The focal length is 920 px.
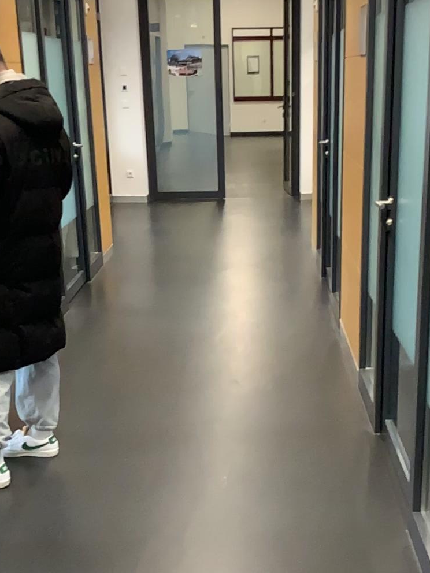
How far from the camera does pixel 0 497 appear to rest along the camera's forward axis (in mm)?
3502

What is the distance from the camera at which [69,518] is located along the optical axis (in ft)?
10.8

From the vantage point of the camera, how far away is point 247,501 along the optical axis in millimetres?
3370

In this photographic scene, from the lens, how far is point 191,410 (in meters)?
4.34

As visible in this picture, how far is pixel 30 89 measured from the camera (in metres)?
3.53

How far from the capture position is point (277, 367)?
4.92 m

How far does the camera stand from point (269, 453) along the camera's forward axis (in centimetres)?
380

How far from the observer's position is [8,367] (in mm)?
3662
